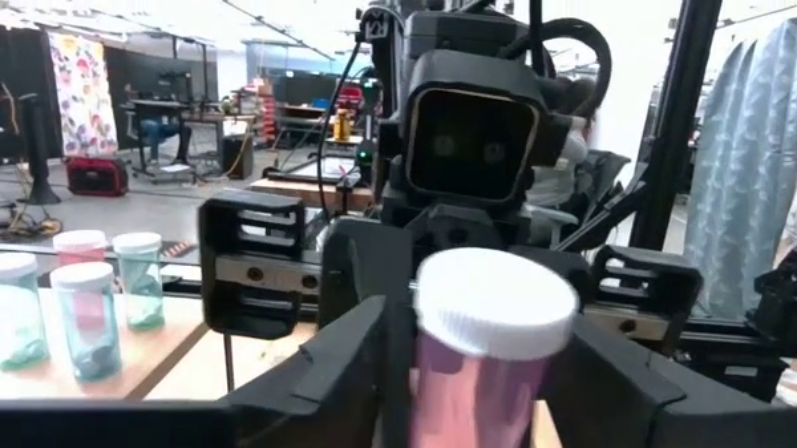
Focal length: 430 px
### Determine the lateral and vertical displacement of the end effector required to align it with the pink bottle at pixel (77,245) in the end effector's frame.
left: 0.235m, down: 0.039m

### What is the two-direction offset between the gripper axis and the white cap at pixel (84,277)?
left: 0.193m, down: 0.039m

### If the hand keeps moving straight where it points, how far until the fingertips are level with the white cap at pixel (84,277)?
0.109m

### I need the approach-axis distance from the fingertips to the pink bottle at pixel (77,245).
0.158m

